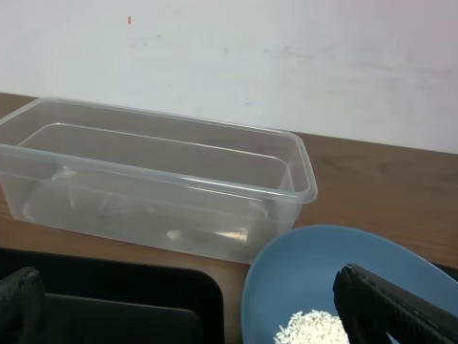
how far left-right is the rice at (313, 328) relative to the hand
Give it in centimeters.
9.6 to the right
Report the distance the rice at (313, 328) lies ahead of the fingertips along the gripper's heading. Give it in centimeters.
9.1
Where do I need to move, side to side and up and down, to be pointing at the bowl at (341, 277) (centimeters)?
4.7 to the right, 0.2 up
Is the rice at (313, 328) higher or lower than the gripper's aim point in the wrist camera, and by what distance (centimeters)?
14.1 down
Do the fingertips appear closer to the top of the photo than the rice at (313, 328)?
yes
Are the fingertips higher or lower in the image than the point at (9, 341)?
higher
